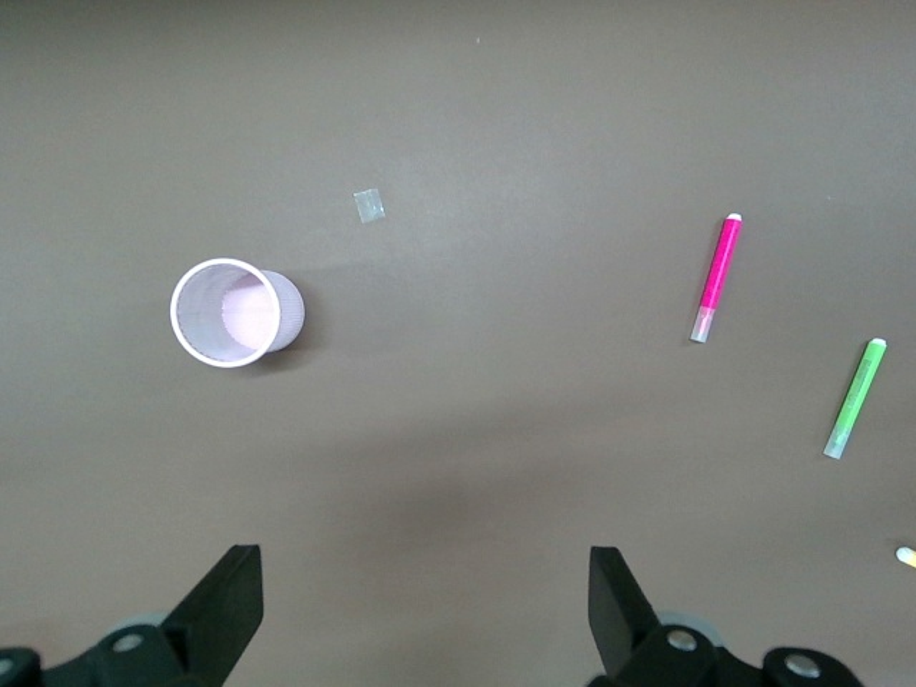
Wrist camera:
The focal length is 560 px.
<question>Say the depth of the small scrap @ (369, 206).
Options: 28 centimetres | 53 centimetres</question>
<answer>53 centimetres</answer>
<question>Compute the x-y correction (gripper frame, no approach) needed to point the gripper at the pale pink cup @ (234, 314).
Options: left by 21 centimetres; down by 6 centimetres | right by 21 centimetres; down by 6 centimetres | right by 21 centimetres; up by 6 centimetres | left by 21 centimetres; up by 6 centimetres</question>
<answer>left by 21 centimetres; up by 6 centimetres</answer>
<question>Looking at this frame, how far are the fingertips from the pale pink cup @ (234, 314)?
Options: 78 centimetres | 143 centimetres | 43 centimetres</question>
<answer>43 centimetres</answer>
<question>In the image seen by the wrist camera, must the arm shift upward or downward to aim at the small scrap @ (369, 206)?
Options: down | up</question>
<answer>up</answer>
